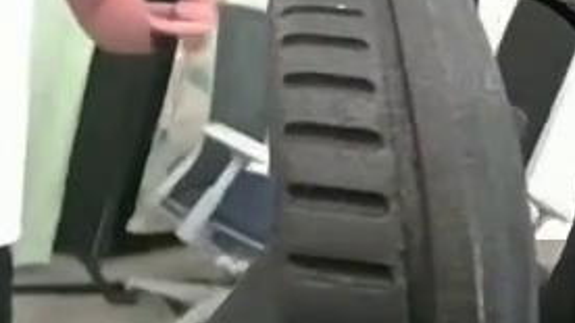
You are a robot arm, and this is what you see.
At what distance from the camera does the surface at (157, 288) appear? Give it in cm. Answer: 254.8
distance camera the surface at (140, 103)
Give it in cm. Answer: 241.8
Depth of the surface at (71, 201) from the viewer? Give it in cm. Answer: 251.4
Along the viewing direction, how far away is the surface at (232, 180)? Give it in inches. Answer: 79.6
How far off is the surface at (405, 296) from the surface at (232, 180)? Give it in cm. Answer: 197.0
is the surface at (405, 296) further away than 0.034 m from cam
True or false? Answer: true
